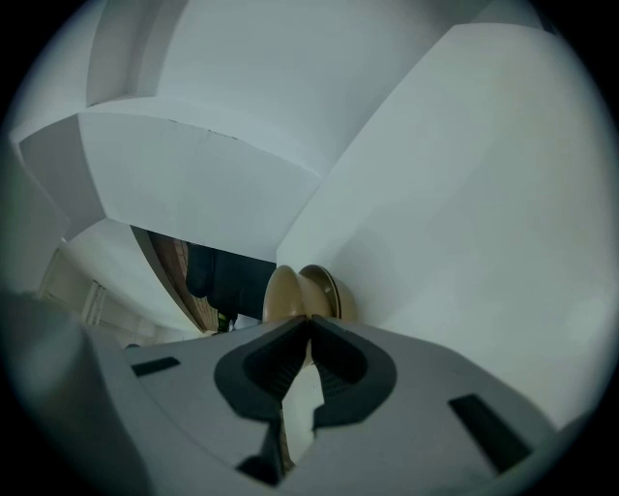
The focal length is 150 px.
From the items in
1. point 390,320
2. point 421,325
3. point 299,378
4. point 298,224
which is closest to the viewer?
point 421,325

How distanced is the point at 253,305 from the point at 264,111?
0.859 meters

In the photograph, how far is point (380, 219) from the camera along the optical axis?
0.171 metres

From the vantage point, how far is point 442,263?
0.100m

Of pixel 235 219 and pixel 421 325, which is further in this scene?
pixel 235 219

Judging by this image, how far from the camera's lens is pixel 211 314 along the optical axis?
2.018m

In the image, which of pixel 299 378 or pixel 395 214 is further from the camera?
pixel 299 378

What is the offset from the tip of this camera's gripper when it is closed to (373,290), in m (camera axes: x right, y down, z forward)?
(0.082, -0.001, 0.049)

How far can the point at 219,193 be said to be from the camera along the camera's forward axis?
32.5cm

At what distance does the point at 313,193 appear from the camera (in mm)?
358

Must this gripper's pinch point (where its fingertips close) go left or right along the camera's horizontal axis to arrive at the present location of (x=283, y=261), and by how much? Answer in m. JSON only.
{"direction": "left", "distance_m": 0.066}

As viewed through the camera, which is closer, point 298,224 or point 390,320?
point 390,320

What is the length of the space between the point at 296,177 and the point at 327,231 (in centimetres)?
15.3

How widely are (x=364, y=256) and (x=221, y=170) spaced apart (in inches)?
13.31

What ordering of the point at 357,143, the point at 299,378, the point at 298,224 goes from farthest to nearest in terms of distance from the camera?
the point at 298,224 > the point at 357,143 > the point at 299,378

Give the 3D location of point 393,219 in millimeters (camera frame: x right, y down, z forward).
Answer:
(99, -30, 155)

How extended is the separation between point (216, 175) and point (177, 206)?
177 mm

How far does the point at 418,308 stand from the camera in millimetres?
108

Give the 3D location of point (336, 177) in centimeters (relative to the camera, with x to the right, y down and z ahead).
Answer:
(5.8, -14.1, 28.7)

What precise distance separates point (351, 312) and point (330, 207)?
19.8 centimetres

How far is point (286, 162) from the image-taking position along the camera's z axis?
0.289 m

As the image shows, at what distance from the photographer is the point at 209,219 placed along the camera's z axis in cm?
38.8

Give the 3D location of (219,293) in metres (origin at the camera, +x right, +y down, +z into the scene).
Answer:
(-0.508, 0.274, 0.732)

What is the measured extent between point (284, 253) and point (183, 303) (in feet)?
6.642

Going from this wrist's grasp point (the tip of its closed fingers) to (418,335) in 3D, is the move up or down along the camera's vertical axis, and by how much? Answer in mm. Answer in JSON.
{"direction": "down", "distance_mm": 28}

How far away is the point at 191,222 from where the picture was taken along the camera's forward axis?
1.264 ft

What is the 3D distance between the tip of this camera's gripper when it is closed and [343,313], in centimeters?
5.2
